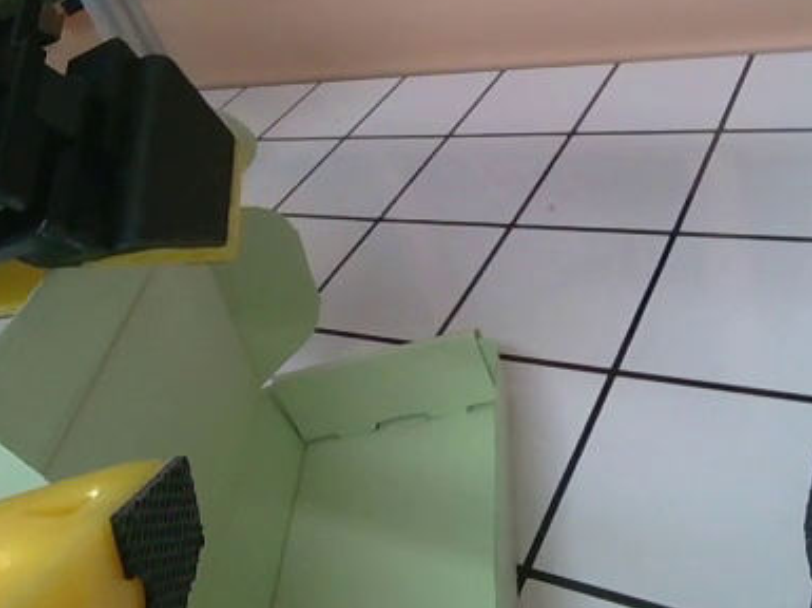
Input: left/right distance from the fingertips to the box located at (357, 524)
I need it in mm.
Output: 55 millimetres to the left.
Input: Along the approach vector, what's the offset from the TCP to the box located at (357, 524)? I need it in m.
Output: Roughly 0.181 metres.
